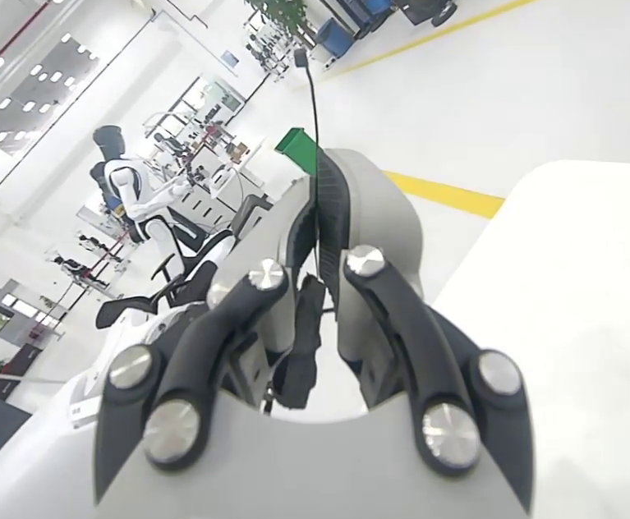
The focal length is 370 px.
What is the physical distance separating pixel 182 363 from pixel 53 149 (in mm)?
8002

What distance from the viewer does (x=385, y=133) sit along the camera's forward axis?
8.099ft

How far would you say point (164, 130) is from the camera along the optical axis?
20.340ft

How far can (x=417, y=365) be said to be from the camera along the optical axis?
0.239 feet

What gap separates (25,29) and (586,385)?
27.716 ft

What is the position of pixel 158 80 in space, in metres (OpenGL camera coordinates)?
(-3.014, 3.414, -6.369)

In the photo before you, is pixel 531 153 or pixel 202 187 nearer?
pixel 531 153

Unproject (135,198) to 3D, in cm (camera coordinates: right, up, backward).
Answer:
(-122.9, 43.5, -245.9)

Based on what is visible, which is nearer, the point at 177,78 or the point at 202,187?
the point at 202,187

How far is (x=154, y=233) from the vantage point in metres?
2.649

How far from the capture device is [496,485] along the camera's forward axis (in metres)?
0.064

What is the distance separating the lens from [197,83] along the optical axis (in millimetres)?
6399

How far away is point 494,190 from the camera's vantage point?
4.744ft

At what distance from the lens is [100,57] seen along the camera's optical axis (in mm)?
6067

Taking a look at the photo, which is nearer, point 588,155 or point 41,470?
point 41,470

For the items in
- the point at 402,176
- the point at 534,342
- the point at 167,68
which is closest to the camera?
the point at 534,342

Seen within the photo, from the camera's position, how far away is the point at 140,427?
7.2 centimetres

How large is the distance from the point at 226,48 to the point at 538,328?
7.578 m

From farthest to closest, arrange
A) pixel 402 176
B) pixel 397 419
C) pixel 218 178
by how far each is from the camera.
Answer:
pixel 218 178, pixel 402 176, pixel 397 419

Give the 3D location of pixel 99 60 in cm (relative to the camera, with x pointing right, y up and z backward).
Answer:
(-399.9, 367.2, -606.8)

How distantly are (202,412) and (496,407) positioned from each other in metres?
0.051

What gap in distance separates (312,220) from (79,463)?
294mm

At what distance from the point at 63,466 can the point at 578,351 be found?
418 millimetres
